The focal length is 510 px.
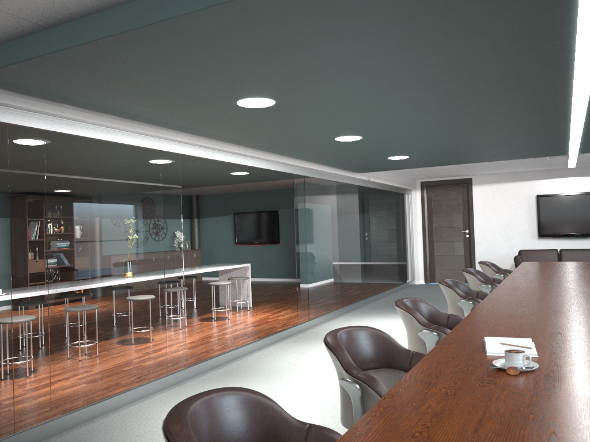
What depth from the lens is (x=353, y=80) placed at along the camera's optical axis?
2859 millimetres

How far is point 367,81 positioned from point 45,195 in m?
2.06

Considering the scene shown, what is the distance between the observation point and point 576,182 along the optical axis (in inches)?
370

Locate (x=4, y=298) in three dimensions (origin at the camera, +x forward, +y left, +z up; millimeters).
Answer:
(2896, 1644, -442)

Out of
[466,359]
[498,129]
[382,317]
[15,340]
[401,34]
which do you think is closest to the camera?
[466,359]

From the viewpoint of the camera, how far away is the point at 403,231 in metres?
10.1

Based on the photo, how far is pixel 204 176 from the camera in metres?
7.45

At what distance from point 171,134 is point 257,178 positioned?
12.5 feet

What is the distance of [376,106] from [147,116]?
5.20 feet

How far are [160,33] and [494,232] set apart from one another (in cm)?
918

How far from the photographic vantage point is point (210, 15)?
1944 mm

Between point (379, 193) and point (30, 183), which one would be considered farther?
point (379, 193)

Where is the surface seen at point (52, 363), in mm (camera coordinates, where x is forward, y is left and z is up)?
(3144, 1494, -877)

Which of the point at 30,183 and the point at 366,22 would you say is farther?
the point at 30,183

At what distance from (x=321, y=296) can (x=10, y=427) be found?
422cm

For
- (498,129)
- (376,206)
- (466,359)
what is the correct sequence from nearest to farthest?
1. (466,359)
2. (498,129)
3. (376,206)

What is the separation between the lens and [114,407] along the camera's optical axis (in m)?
3.54

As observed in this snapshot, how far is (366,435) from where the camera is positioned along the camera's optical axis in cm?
122

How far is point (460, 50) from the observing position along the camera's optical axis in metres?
2.43

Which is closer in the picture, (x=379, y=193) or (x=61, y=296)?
(x=61, y=296)

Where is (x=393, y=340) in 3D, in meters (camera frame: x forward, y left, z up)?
(2.28, -0.44, -0.53)

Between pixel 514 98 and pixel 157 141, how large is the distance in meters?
2.63

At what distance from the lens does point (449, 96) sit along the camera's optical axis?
3288mm
